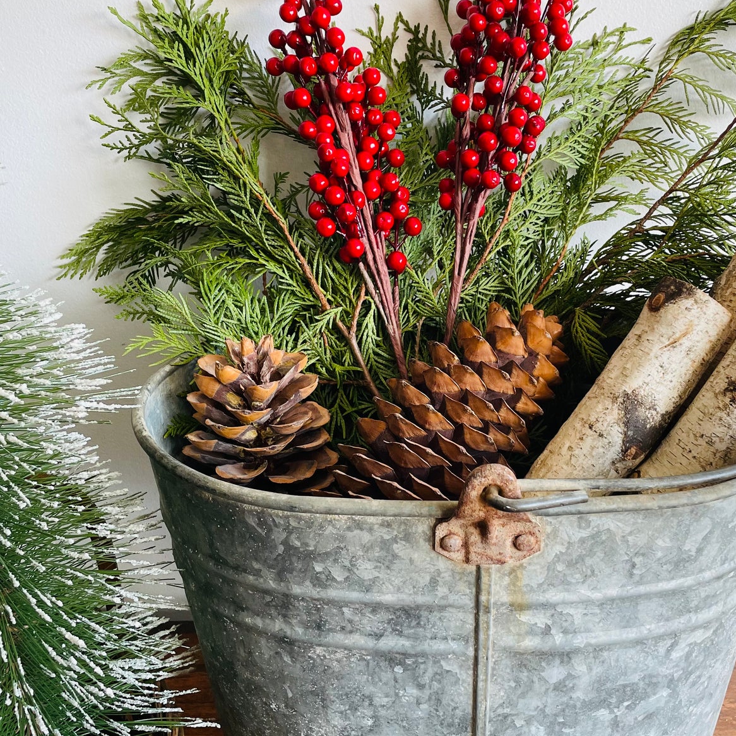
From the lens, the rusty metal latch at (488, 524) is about 0.701 metres away.
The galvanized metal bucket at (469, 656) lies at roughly 0.745 metres from the camera.
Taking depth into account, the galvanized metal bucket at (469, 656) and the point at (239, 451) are 0.187 metres apart.
